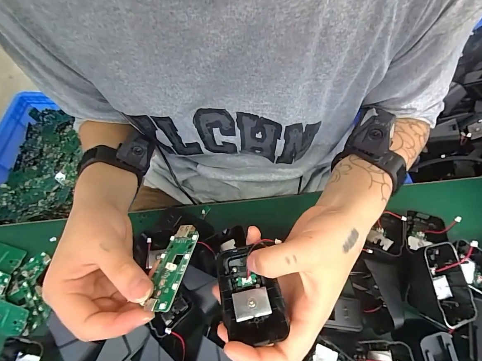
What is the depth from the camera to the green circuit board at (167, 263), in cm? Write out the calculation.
Edges: (188, 224), (153, 311)
True size parallel to the image plane ≈ 6.8 cm
Apparent size = sqrt((188 - 153)^2 + (311 - 224)^2) = 94 px
Focal length ≈ 270 px
Distance = focal length * true size / apparent size = 270 * 6.8 / 94 = 19.5 cm
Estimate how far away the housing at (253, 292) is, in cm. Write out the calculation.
Edges: (242, 246), (260, 346)
True size parallel to the image plane ≈ 7.9 cm
Apparent size = sqrt((260 - 242)^2 + (346 - 246)^2) = 102 px
Distance = focal length * true size / apparent size = 270 * 7.9 / 102 = 20.9 cm
